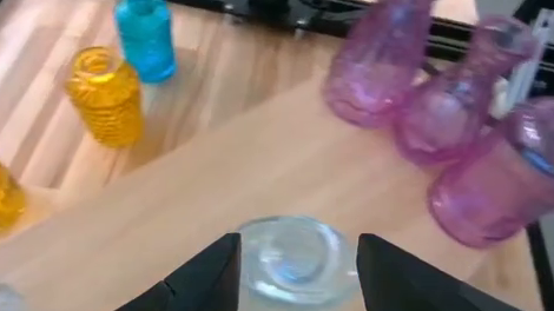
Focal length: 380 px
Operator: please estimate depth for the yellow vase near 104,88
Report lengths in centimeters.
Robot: 36.8 cm.
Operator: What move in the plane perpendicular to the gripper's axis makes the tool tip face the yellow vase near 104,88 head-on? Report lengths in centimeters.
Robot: Left: 17.2 cm, then up: 1.7 cm.
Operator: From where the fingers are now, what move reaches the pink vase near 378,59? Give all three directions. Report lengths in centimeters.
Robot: Right: 6.8 cm, then up: 4.6 cm, then forward: 19.4 cm.
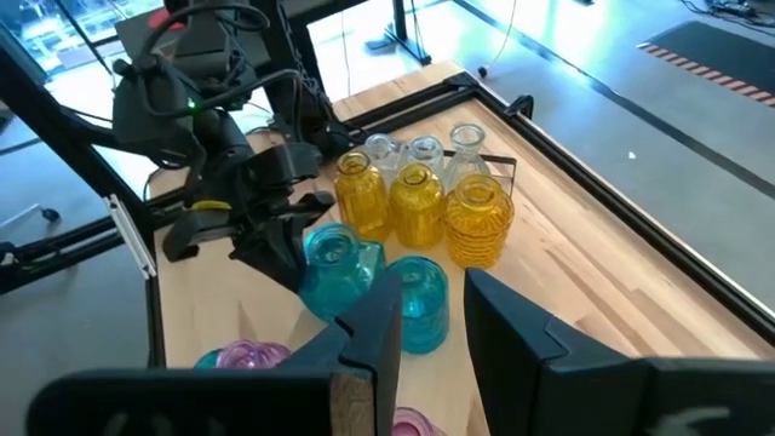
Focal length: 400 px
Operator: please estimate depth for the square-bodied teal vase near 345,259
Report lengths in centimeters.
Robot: 35.7 cm.
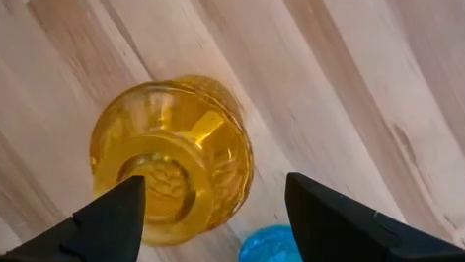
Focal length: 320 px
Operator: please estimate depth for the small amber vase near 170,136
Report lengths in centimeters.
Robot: 10.9 cm.
